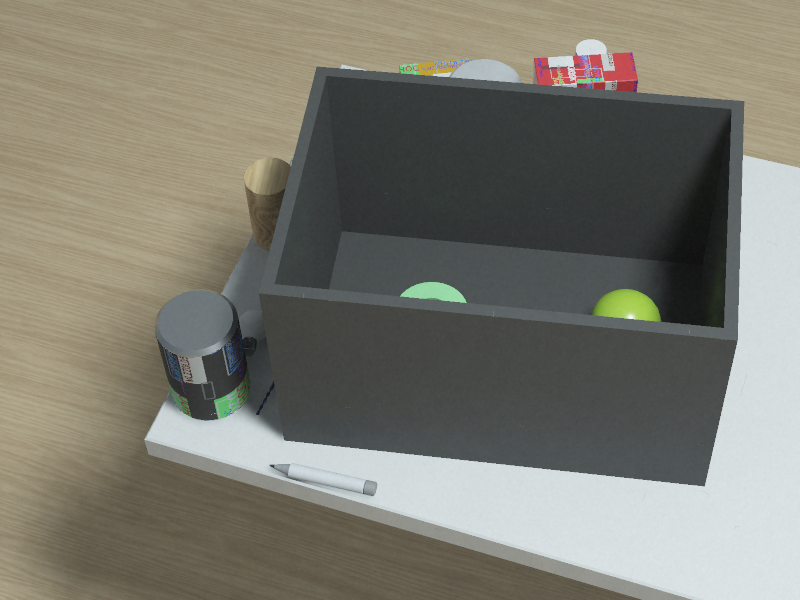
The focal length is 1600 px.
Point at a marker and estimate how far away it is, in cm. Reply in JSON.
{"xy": [327, 478], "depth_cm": 142.0}
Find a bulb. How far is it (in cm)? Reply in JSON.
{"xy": [252, 330], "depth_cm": 150.6}
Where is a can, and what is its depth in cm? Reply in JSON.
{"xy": [203, 354], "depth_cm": 139.1}
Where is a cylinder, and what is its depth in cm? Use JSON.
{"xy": [265, 196], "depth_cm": 152.9}
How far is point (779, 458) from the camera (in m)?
1.430
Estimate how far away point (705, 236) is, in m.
1.529
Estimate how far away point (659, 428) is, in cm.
135.3
